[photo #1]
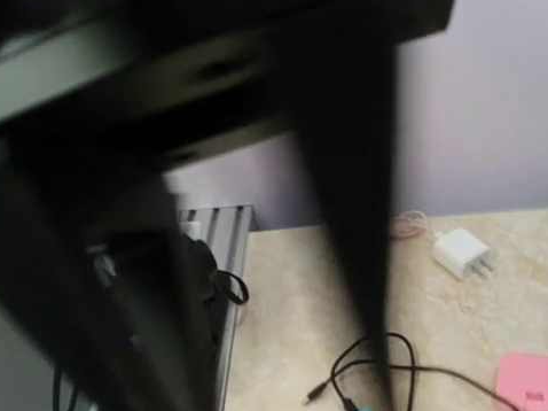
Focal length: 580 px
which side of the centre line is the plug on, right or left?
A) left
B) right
B

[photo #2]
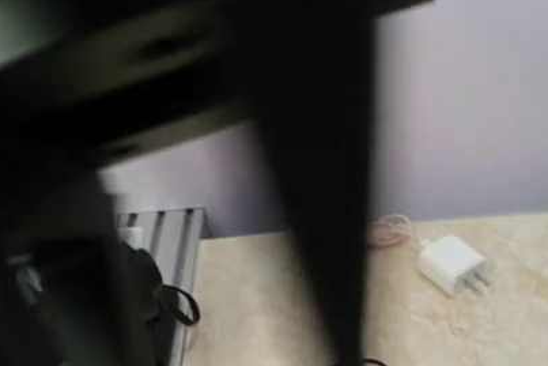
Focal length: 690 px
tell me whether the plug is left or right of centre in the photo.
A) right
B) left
A

